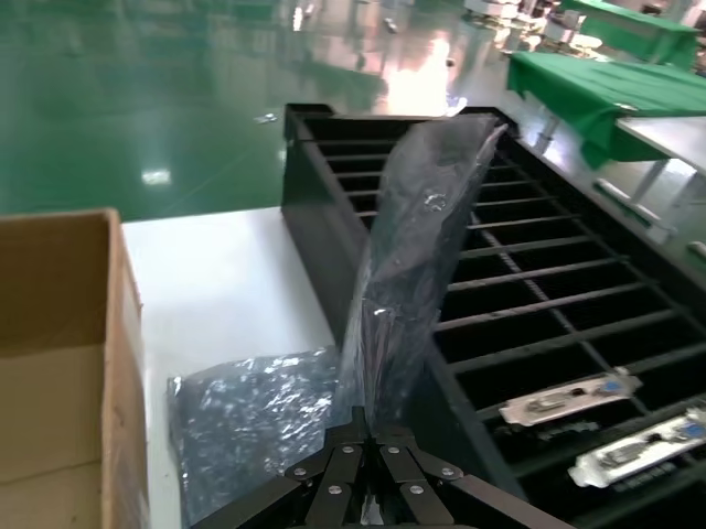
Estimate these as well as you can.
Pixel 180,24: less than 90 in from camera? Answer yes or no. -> no
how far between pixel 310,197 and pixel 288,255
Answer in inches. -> 4 in or so.
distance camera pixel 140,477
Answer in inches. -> About 11 in from the camera.
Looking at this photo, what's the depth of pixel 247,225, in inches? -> About 23 in.
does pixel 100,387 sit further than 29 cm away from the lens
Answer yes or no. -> yes
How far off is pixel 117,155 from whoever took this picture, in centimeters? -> The depth is 221 cm.
